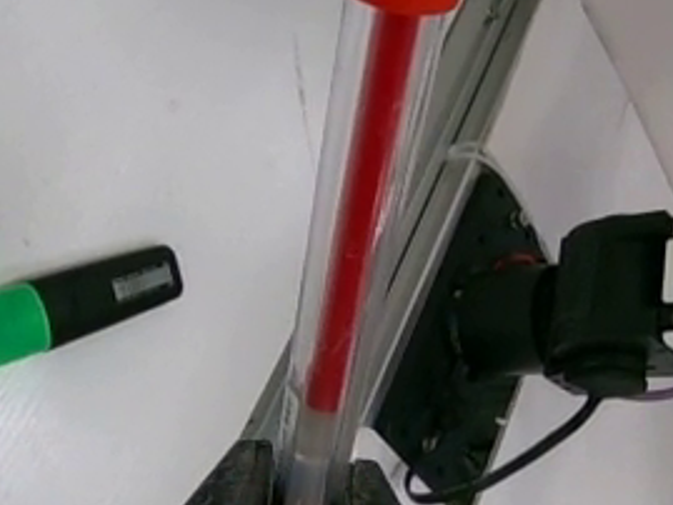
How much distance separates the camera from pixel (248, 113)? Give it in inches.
The camera is 18.9in from pixel (248, 113).

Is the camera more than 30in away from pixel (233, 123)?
no

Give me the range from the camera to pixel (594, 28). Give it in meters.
Looks like 0.761m.

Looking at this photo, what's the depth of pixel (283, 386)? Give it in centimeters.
The depth is 48.3cm.

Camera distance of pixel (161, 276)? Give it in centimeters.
Its depth is about 41.2cm.

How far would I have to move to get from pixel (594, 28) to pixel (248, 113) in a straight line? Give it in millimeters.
About 381mm apart.

